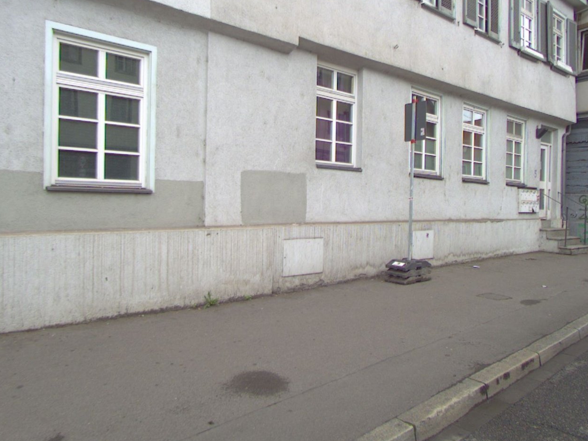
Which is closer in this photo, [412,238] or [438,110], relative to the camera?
[412,238]

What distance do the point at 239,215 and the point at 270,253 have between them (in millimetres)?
688

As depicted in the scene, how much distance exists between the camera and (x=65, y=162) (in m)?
4.99

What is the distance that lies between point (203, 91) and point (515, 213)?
29.5 ft

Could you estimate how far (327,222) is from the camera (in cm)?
734

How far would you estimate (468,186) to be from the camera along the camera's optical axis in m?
10.4

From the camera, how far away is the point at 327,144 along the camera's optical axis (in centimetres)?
798

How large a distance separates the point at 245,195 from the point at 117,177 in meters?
1.72

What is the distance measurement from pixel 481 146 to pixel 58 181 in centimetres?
918

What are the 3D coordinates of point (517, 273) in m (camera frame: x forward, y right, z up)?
(8.87, 4.15, -0.95)

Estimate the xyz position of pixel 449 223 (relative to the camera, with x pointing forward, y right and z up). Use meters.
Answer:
(9.74, 3.19, -0.05)

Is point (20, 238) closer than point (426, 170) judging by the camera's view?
Yes

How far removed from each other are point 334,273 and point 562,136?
996 cm

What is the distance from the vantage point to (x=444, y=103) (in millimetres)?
9749

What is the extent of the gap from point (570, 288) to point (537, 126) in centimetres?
649

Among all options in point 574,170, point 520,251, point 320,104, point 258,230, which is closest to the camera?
point 258,230

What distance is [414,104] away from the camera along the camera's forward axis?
788 centimetres

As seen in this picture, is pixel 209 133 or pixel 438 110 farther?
pixel 438 110

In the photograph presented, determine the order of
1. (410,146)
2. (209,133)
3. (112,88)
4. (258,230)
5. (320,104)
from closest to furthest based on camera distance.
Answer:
(112,88)
(209,133)
(258,230)
(320,104)
(410,146)

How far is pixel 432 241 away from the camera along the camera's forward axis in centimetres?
932

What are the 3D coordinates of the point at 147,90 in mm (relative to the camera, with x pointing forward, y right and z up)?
(5535, -1764, 1502)

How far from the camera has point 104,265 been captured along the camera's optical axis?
503 cm

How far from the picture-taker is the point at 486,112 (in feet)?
36.3
